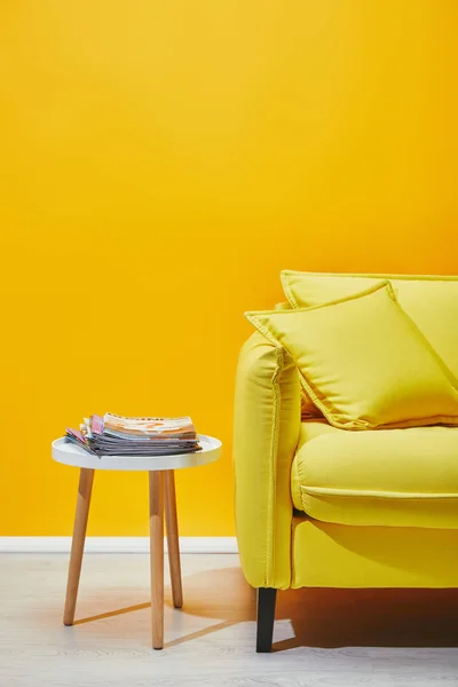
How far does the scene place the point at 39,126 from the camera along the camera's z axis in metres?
2.95

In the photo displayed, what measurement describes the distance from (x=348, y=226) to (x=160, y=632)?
155 cm

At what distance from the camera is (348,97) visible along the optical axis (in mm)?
2961

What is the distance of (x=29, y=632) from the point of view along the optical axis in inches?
87.3

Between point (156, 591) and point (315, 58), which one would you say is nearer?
point (156, 591)

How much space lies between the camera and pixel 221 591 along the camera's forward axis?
2572 mm

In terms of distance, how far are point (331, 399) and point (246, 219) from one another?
0.91 m

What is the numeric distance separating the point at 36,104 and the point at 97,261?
58 cm

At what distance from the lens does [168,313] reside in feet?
9.77

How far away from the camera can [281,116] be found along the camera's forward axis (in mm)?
2959

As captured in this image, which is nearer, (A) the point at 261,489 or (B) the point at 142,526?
(A) the point at 261,489

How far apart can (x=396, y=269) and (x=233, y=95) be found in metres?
0.84

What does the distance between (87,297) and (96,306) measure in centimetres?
5

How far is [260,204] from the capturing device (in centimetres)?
298

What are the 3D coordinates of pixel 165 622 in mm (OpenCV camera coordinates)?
(-172, 756, 2303)

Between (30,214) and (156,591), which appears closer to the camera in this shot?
(156,591)

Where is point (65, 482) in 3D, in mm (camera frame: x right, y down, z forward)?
(-572, 487, 2977)

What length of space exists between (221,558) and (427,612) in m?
0.78

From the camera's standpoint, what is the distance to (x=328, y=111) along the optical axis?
2.96 meters

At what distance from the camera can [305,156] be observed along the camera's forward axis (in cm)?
297

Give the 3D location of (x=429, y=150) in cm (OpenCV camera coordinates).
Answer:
(70, -67, 296)
